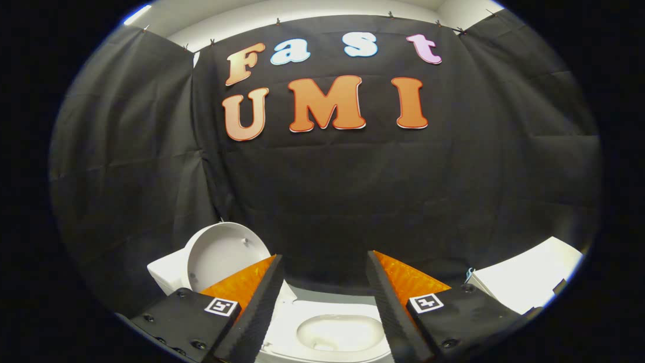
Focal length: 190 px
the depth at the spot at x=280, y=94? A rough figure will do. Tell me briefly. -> It's about 98 cm away.
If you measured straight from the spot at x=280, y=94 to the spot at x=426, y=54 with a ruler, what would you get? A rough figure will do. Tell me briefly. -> I'd say 96 cm.
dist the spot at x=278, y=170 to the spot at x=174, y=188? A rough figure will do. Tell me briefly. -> Roughly 68 cm.
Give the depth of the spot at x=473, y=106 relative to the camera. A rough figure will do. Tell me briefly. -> 79 cm from the camera.
